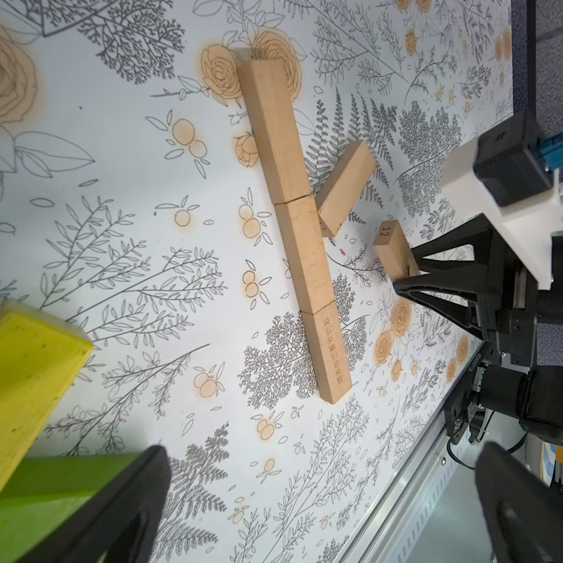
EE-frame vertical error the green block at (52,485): Down 3 centimetres
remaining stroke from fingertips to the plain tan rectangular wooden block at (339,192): 17 centimetres
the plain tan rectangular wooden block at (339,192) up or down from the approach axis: Up
